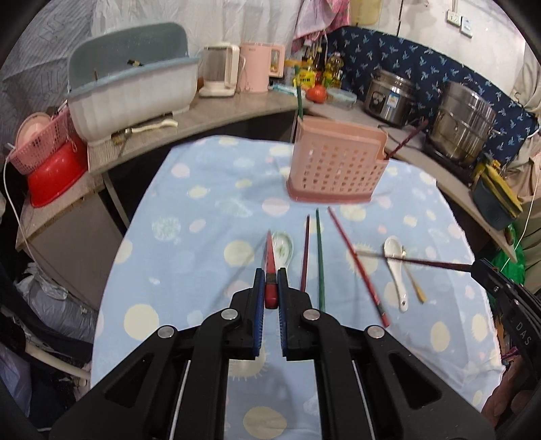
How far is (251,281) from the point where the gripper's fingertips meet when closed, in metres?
0.161

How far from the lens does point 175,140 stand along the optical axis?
1.575ft

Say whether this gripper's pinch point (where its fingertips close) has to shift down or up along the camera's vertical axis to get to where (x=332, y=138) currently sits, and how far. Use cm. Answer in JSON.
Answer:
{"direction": "up", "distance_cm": 16.0}

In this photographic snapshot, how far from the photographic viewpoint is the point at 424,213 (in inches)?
16.05

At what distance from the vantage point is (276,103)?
68.0cm

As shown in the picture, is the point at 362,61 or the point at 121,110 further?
the point at 362,61

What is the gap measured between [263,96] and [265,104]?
0.368ft

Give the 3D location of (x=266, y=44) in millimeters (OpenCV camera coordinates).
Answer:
(-17, -709, 620)

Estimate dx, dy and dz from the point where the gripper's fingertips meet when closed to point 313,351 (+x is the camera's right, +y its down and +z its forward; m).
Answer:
(0.016, 0.012, -0.068)

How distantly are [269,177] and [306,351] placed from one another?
39.3cm

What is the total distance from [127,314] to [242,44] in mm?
941

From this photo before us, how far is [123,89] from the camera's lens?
33.7cm

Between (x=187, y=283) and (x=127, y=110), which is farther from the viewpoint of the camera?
(x=127, y=110)

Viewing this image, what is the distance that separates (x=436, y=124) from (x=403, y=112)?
0.203 m

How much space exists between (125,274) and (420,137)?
130.3 centimetres

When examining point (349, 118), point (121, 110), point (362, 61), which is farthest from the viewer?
point (362, 61)

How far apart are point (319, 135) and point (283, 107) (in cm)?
44.6

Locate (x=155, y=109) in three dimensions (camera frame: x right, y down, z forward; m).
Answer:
(-0.323, -0.309, 0.460)

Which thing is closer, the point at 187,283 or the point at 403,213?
the point at 187,283

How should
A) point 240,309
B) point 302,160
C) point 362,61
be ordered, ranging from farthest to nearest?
point 362,61, point 302,160, point 240,309

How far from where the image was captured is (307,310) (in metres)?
0.076

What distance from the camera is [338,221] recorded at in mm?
373

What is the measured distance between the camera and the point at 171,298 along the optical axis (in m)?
0.245

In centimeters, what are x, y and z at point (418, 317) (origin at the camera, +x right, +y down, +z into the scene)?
(23.7, 15.7, 24.6)

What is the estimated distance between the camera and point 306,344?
0.210 ft

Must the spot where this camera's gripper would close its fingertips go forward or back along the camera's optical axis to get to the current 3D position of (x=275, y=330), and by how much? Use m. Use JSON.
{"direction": "forward", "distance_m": 0.105}

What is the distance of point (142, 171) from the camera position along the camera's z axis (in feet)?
1.581
